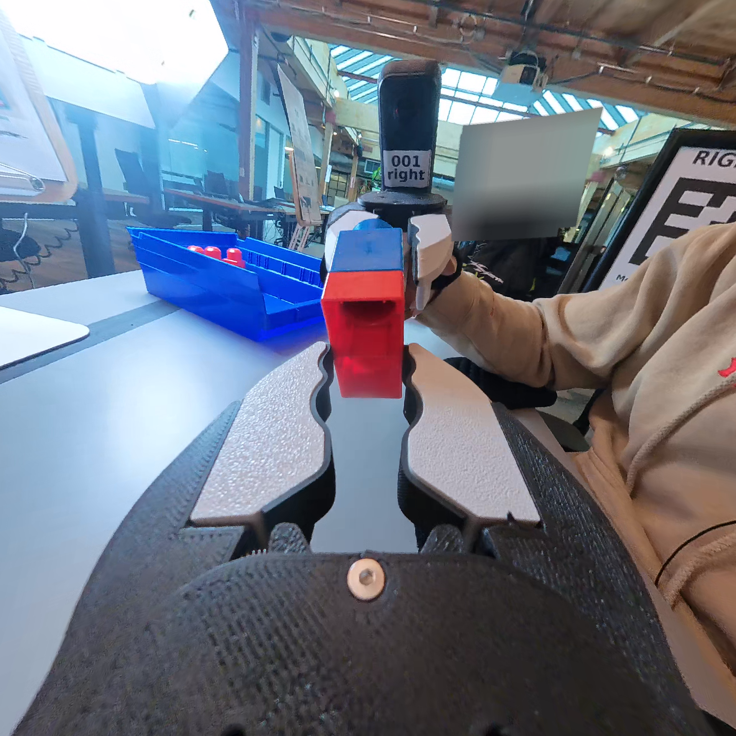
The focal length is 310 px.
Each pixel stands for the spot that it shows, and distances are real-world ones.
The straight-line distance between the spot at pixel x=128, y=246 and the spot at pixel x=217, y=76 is 3.08 meters.
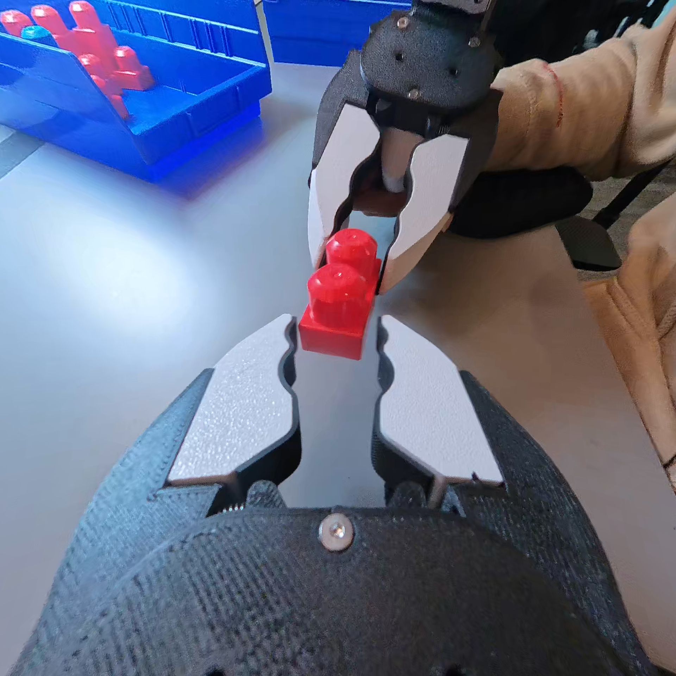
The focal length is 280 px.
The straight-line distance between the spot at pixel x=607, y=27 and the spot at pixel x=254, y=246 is 1.10 meters.
